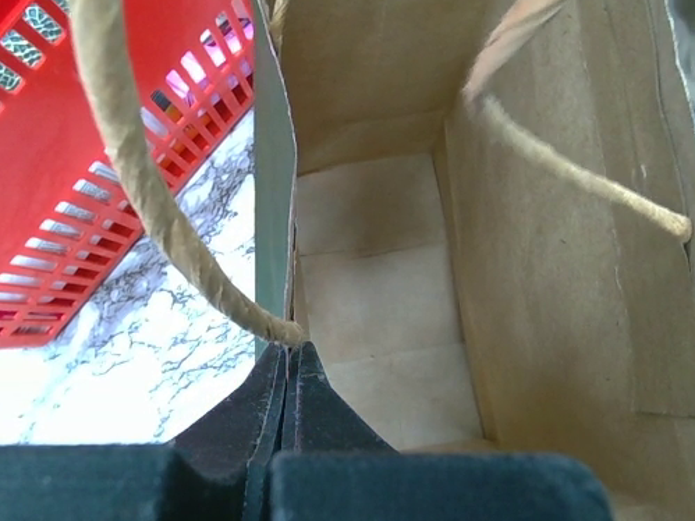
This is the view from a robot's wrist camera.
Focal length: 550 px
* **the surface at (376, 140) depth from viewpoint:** 341 mm.
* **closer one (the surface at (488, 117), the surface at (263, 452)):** The surface at (263, 452).
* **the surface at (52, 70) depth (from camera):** 267 mm.
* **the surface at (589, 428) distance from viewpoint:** 214 mm.
